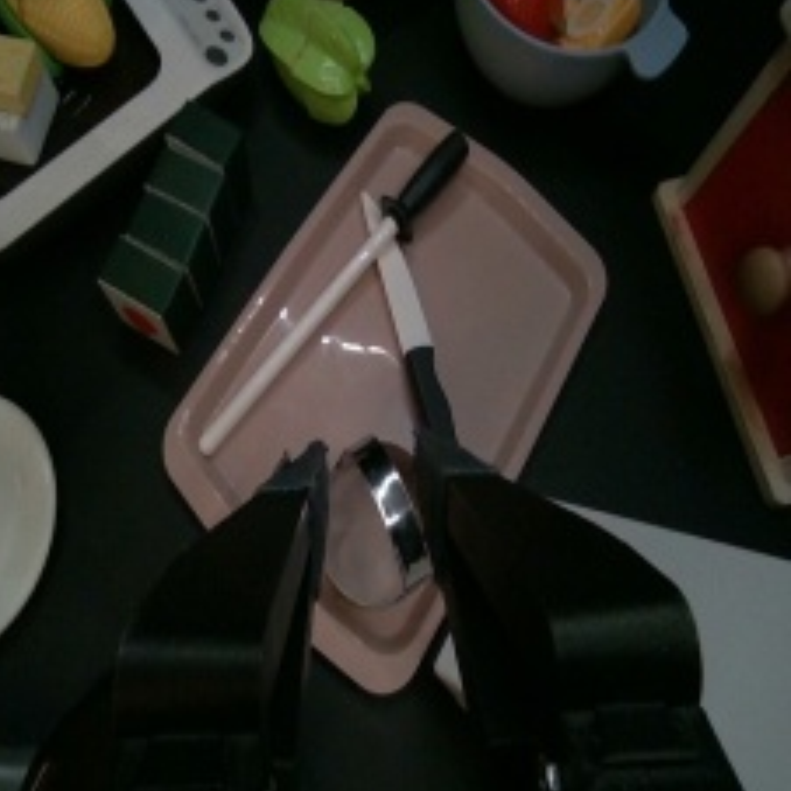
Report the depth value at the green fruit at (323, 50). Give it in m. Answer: 0.311 m
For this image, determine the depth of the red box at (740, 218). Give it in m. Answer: 0.284 m
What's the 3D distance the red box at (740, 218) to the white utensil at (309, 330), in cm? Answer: 23.0 cm
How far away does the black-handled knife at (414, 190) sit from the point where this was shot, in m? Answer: 0.306 m
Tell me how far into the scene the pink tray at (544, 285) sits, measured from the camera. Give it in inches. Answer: 12.3 in
